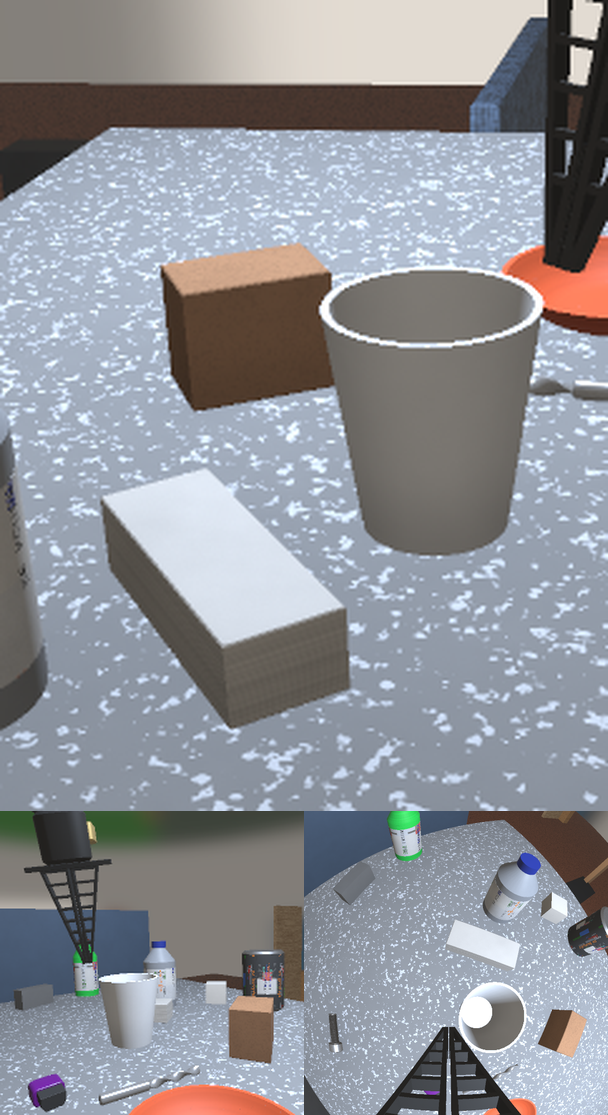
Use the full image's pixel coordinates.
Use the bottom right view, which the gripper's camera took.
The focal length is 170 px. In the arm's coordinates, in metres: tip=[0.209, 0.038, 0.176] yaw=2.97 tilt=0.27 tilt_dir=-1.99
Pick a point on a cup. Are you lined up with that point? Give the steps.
Cup: at (492, 1017)
Going straight down, the gripper lands at: (443, 1017)
Error right in the image ≈ 0.077 m
Error up in the image ≈ -0.002 m
Image right, in the arm's axes = (cos(yaw), sin(yaw)) = (cos(2.97), sin(2.97)) = (-0.985, 0.171)
Image up, in the arm's axes = (-sin(yaw), cos(yaw)) = (-0.171, -0.985)
Move = error right · image right + error up · image up = 0.077 · (-0.985, 0.171) + (-0.002) · (-0.171, -0.985) = (-0.076, 0.015) m
New position = tip + move = (0.209, 0.038) + (-0.076, 0.015) = (0.133, 0.053) m
Length of the move = √((-0.076)² + 0.015²) = 0.077 m
Lined up (within 0.02 m)? 0.077 ≥ 0.02, so no
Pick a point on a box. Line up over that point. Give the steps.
Box: at (563, 1032)
Going straight down, the gripper lands at: (443, 1017)
Error right in the image ≈ 0.185 m
Error up in the image ≈ -0.031 m
Image right, in the arm's axes = (cos(yaw), sin(yaw)) = (cos(2.97), sin(2.97)) = (-0.985, 0.171)
Image up, in the arm's axes = (-sin(yaw), cos(yaw)) = (-0.171, -0.985)
Move = error right · image right + error up · image up = 0.185 · (-0.985, 0.171) + (-0.031) · (-0.171, -0.985) = (-0.177, 0.062) m
New position = tip + move = (0.209, 0.038) + (-0.177, 0.062) = (0.032, 0.100) m
Length of the move = √((-0.177)² + 0.062²) = 0.188 m
Already lined up (within 0.02 m)? 0.188 ≥ 0.02, so no
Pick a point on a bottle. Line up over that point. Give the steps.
Bottle: at (512, 888)
Going straight down, the gripper lands at: (443, 1017)
Error right in the image ≈ 0.087 m
Error up in the image ≈ 0.172 m
Image right, in the arm's axes = (cos(yaw), sin(yaw)) = (cos(2.97), sin(2.97)) = (-0.985, 0.171)
Image up, in the arm's axes = (-sin(yaw), cos(yaw)) = (-0.171, -0.985)
Move = error right · image right + error up · image up = 0.087 · (-0.985, 0.171) + 0.172 · (-0.171, -0.985) = (-0.115, -0.155) m
New position = tip + move = (0.209, 0.038) + (-0.115, -0.155) = (0.094, -0.117) m
Length of the move = √((-0.115)² + (-0.155)²) = 0.193 m
Already lined up (within 0.02 m)? 0.193 ≥ 0.02, so no
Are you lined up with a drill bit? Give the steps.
Drill bit: at (496, 1076)
Going straight down, the gripper lands at: (443, 1017)
Error right in the image ≈ 0.089 m
Error up in the image ≈ -0.109 m
Image right, in the arm's axes = (cos(yaw), sin(yaw)) = (cos(2.97), sin(2.97)) = (-0.985, 0.171)
Image up, in the arm's axes = (-sin(yaw), cos(yaw)) = (-0.171, -0.985)
Move = error right · image right + error up · image up = 0.089 · (-0.985, 0.171) + (-0.109) · (-0.171, -0.985) = (-0.069, 0.123) m
New position = tip + move = (0.209, 0.038) + (-0.069, 0.123) = (0.140, 0.161) m
Length of the move = √((-0.069)² + 0.123²) = 0.141 m
Lined up (within 0.02 m)? 0.141 ≥ 0.02, so no
